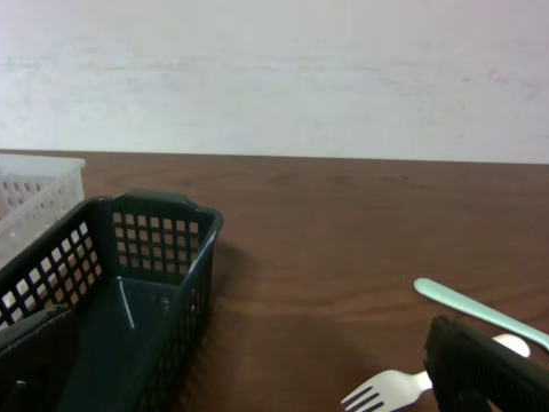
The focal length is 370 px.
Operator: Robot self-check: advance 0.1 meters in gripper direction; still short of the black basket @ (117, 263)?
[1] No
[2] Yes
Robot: 2
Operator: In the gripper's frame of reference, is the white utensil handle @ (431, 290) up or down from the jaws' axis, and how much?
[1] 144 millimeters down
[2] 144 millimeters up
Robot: 1
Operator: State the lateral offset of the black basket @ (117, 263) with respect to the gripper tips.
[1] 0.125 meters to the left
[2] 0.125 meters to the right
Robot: 1
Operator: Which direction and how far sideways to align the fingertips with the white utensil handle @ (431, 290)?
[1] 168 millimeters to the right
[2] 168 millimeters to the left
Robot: 1
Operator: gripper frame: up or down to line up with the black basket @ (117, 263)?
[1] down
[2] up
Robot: 1
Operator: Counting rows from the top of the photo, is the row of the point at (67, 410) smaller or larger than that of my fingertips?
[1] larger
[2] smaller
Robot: 1
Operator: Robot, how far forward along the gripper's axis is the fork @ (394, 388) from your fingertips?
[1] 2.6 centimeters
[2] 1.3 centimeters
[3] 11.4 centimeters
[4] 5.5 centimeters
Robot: 3
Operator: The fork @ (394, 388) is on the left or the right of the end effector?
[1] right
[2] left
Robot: 1
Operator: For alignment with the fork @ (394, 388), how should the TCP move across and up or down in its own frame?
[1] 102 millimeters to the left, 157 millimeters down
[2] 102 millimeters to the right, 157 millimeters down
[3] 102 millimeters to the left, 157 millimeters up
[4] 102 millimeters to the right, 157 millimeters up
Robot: 2
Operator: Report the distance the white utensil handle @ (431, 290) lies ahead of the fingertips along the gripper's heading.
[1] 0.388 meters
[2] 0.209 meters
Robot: 2
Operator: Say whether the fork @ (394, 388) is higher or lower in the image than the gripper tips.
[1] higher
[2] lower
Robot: 2
